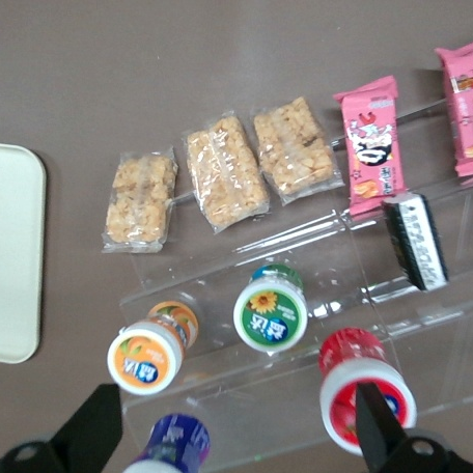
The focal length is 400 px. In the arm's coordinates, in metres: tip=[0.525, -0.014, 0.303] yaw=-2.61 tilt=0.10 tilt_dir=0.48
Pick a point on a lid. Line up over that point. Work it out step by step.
Lid: at (270, 316)
Where the gripper would land: (273, 299)
Error right in the picture ≈ -0.003 m
Error up in the picture ≈ -0.013 m
Picture right, in the arm's axes = (cos(yaw), sin(yaw)) = (cos(-2.61), sin(-2.61)) = (-0.862, -0.507)
Picture up, in the arm's axes = (-sin(yaw), cos(yaw)) = (0.507, -0.862)
Move = error right · picture right + error up · picture up = -0.003 · (-0.862, -0.507) + (-0.013) · (0.507, -0.862) = (-0.004, 0.013) m
New position = tip + move = (0.525, -0.014) + (-0.004, 0.013) = (0.521, -0.001) m
Length of the move = √((-0.004)² + 0.013²) = 0.014 m
Lined up before moving (within 0.02 m)? 0.014 < 0.02, so yes
